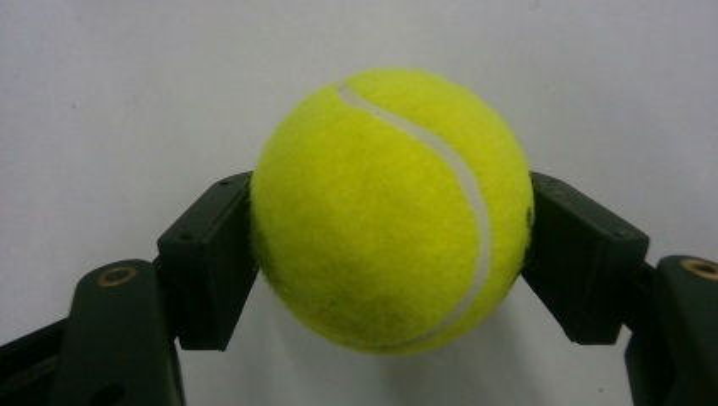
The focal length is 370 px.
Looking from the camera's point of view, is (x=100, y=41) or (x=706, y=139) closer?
(x=706, y=139)

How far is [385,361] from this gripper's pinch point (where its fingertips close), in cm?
4.4

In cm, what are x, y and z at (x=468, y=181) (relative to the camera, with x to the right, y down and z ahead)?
(2.1, -0.4, 7.1)

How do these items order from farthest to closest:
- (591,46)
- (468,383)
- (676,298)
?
1. (591,46)
2. (468,383)
3. (676,298)

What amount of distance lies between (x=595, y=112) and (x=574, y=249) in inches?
3.26

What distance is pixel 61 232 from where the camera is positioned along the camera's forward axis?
0.431ft

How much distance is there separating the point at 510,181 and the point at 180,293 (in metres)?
0.070

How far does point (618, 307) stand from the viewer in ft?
0.238

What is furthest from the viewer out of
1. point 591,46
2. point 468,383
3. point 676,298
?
point 591,46

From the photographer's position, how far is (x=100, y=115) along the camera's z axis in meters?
0.142

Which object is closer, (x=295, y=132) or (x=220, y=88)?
(x=295, y=132)

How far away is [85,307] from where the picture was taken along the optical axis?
0.196ft

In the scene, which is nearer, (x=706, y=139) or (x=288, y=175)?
(x=288, y=175)

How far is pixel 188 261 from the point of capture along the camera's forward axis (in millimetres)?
68

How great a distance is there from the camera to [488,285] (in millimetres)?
75

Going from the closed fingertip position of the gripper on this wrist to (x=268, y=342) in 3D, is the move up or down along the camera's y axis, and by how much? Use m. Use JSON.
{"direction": "down", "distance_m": 0.039}

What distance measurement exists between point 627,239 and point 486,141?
1.24 inches

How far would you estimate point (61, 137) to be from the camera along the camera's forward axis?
14.0 cm

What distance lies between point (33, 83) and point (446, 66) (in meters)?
0.165

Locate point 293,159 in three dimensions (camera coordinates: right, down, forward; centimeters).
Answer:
(-1.3, -0.9, 7.5)

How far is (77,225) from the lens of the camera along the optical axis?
0.132 metres

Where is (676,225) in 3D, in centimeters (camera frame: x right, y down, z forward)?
(10.7, 0.8, 12.3)

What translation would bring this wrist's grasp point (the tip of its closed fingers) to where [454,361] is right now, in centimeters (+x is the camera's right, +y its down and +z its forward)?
(2.2, 4.4, 0.4)

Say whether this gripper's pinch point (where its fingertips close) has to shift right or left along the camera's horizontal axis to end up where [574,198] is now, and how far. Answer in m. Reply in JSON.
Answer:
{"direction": "right", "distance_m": 0.040}

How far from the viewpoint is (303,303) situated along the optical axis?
0.254ft

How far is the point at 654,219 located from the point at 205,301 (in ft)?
0.463

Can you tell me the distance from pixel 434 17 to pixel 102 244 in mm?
151
